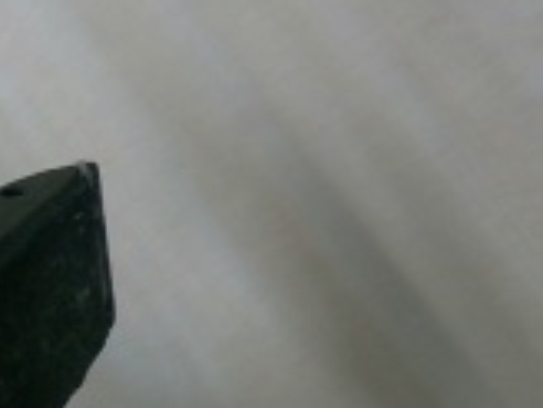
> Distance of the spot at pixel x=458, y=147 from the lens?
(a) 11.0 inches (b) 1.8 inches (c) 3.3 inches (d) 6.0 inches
(d)
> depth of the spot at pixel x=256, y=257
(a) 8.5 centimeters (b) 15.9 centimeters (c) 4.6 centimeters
(b)
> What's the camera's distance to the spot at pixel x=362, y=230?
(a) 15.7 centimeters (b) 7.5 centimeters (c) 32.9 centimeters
(a)
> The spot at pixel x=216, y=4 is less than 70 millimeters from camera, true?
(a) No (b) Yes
(a)
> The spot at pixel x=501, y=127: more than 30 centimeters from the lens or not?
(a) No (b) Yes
(a)
